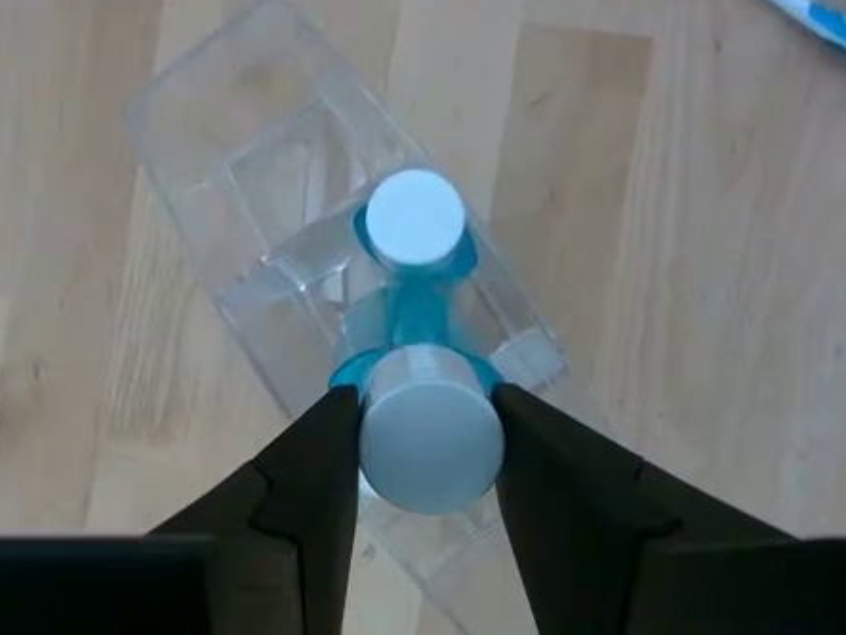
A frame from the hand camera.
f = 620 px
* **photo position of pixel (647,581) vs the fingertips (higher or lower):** lower
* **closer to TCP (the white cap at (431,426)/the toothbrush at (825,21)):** the white cap
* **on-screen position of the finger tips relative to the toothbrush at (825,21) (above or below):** below
